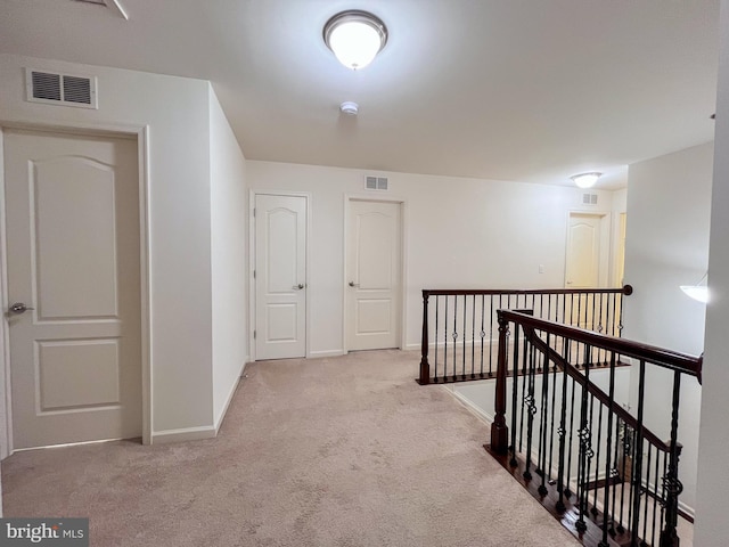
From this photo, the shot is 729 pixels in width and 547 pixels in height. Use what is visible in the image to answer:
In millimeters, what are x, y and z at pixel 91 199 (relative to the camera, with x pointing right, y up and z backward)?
(-1822, 491, -2100)

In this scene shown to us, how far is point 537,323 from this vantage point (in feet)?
5.86

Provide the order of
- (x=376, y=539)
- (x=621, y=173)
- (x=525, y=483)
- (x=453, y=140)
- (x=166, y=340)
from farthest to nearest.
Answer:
(x=621, y=173) → (x=453, y=140) → (x=166, y=340) → (x=525, y=483) → (x=376, y=539)

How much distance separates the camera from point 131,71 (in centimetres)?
202

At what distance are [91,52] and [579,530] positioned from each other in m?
3.64

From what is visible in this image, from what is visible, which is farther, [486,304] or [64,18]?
[486,304]

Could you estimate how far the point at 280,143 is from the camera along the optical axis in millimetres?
3219

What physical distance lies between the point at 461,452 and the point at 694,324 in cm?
317

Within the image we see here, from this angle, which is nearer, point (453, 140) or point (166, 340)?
point (166, 340)

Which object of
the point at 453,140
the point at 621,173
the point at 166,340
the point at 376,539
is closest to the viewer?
the point at 376,539

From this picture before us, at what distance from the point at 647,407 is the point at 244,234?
16.8 feet

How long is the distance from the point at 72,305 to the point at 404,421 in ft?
8.15

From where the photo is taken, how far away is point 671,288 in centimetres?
352

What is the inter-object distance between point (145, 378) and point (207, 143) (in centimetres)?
165

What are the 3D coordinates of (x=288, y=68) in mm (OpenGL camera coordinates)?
(-478, 1291, -1985)

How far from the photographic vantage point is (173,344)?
7.07 ft

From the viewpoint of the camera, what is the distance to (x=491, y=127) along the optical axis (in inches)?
110

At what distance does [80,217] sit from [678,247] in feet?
18.1

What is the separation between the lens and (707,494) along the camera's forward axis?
88 cm

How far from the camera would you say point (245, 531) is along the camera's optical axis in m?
1.47

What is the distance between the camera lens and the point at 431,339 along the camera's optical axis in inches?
175

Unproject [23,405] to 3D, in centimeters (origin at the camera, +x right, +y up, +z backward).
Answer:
(-223, -86, -205)

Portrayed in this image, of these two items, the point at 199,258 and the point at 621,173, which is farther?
the point at 621,173
